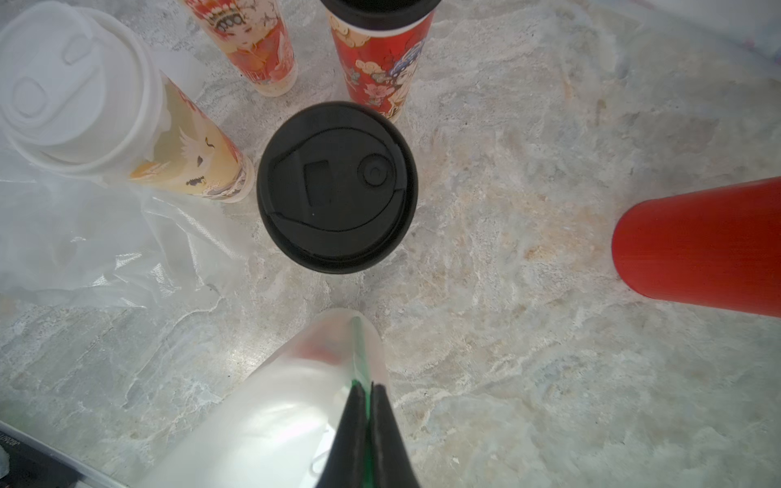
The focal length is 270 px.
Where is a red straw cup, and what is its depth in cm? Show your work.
Position in the image: (695, 245)
Edges: (696, 192), (696, 304)
Size in the image = 304 - 192 = 112 px
Real size ~ 9.8 cm
Depth = focal length * real size / size in the image = 270 * 9.8 / 112 = 23.6 cm
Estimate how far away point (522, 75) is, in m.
0.326
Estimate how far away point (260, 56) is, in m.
0.258
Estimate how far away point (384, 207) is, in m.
0.143
